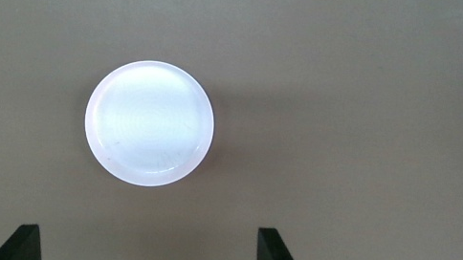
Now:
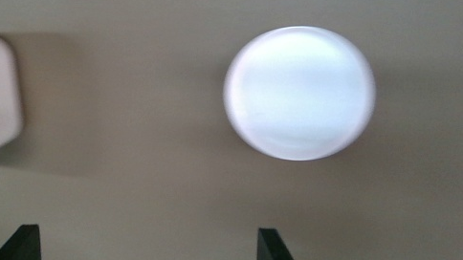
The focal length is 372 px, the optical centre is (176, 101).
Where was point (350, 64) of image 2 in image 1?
[196, 95]
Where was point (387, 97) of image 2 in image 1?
[227, 125]
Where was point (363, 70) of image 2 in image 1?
[207, 101]
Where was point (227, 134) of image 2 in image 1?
[86, 163]
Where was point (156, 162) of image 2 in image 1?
[12, 197]
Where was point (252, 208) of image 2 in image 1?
[113, 236]
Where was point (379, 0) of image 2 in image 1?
[217, 40]
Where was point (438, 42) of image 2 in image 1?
[263, 78]
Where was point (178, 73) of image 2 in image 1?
[35, 103]
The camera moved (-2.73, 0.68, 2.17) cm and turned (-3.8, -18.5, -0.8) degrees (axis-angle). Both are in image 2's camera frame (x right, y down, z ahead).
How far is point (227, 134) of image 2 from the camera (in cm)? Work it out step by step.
In image 1: (86, 163)
Lens distortion: small
Without the rotation = (86, 163) rotated by (3.8, 18.5, 0.8) degrees = (208, 136)
Disparity in x = 208 - 227 = -19 px
Pixels from centre = 208 - 176 = 32 px
Depth = (focal length * move right - pixels from centre * move ahead) / disparity = (372 * (-2.73) - 32 * 2.17) / (-19) = (-1015.56 - 69.44) / (-19) = -1085 / (-19) = 57.1 cm
